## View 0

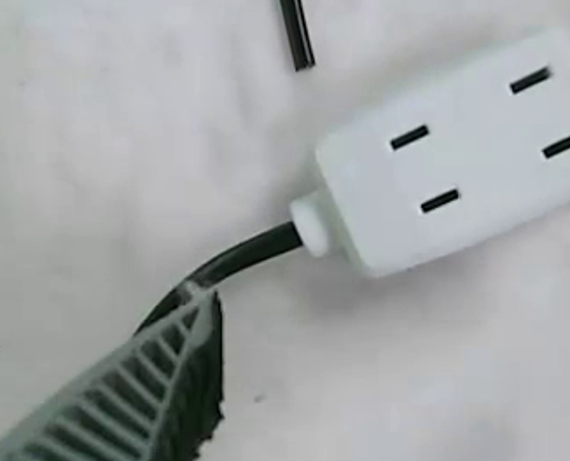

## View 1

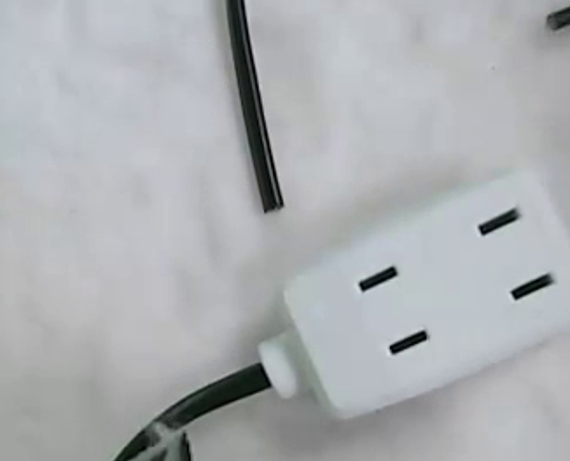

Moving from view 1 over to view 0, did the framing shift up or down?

down

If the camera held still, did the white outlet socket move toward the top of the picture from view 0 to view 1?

no

